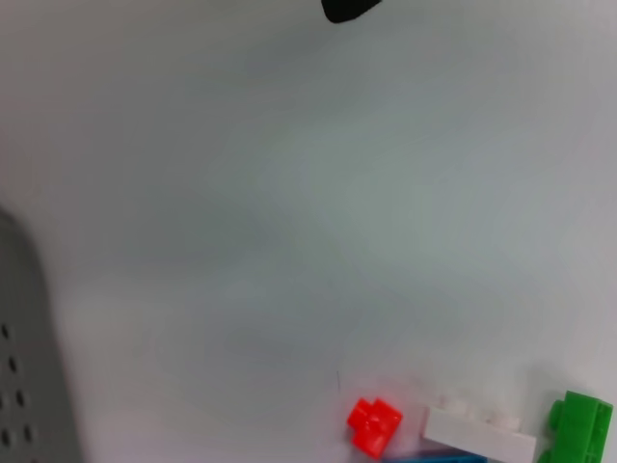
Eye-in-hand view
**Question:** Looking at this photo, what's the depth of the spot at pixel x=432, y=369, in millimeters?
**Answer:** 191 mm

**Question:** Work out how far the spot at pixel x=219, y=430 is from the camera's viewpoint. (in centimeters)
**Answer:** 19.6 cm

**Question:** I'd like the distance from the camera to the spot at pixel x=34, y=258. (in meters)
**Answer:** 0.207 m

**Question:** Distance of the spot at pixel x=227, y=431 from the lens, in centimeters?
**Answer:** 19.6 cm

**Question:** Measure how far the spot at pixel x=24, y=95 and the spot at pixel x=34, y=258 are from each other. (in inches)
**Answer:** 2.6 in

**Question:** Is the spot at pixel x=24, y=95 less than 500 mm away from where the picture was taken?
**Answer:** yes

